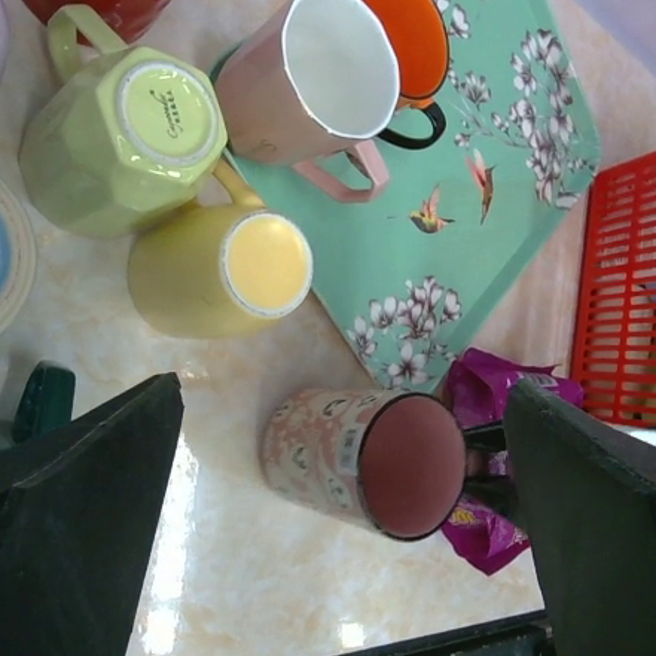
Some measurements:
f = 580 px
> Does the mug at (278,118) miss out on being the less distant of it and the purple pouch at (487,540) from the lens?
no
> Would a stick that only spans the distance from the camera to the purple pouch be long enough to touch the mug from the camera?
yes
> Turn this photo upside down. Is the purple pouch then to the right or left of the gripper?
left
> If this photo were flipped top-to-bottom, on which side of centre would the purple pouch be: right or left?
right
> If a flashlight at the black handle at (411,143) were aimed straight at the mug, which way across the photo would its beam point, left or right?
left
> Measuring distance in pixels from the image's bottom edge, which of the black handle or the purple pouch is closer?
the purple pouch
